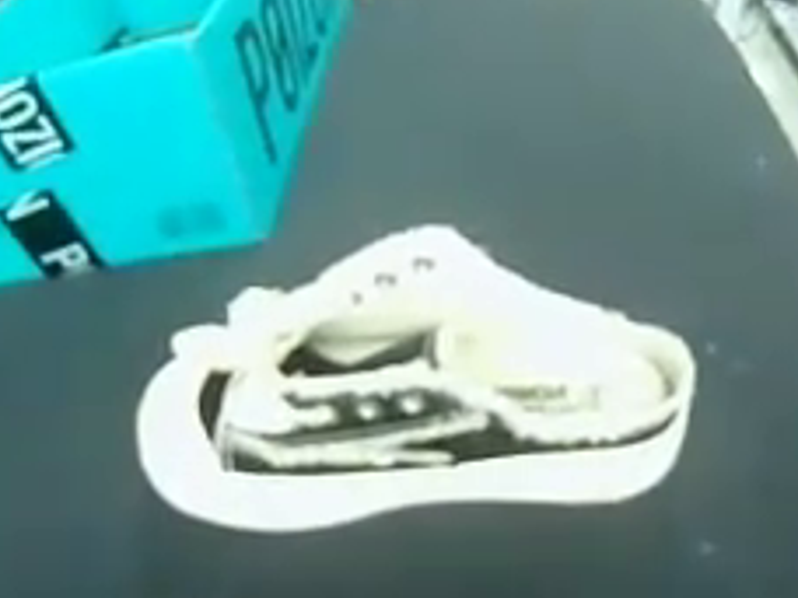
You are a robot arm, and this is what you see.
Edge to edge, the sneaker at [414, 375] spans 12.5 cm.
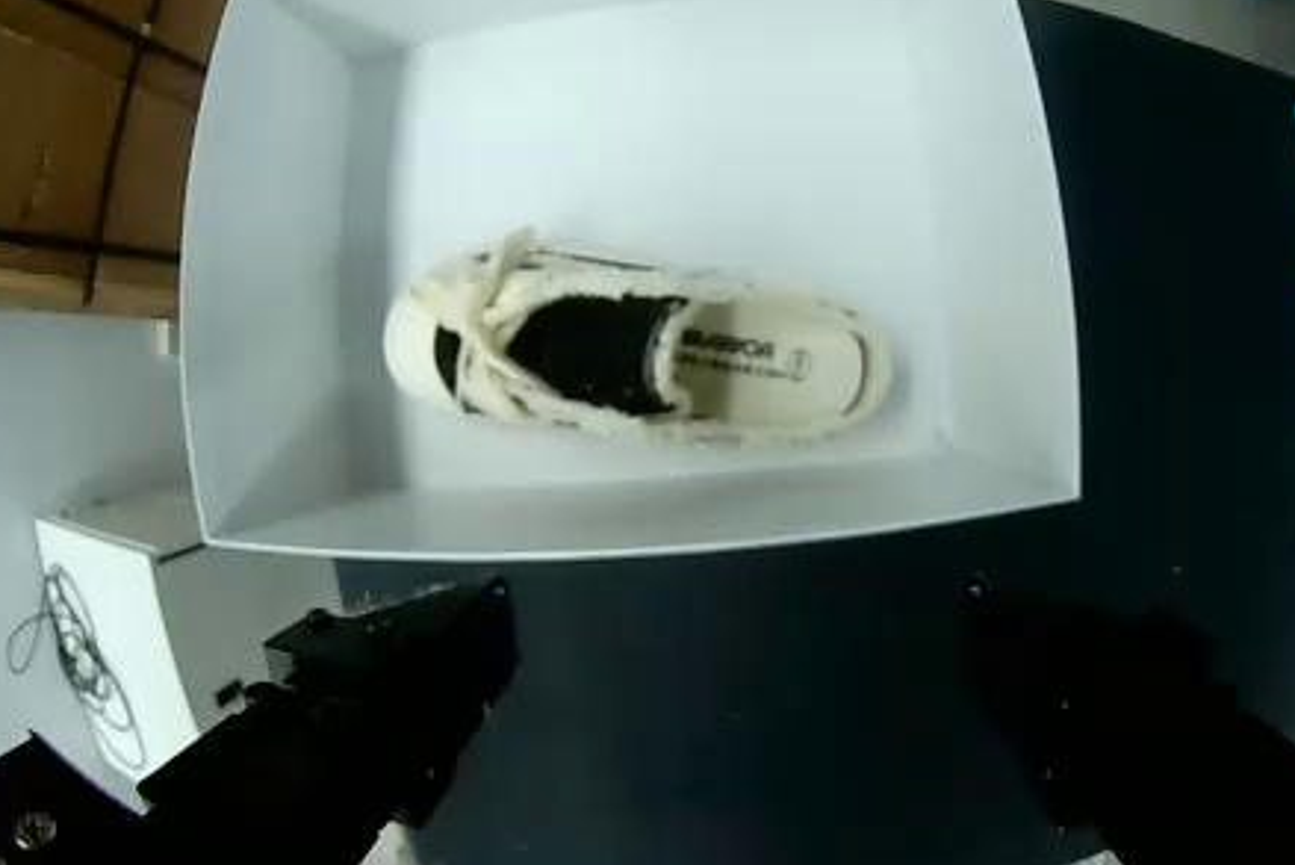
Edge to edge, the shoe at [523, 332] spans 7.2 cm.
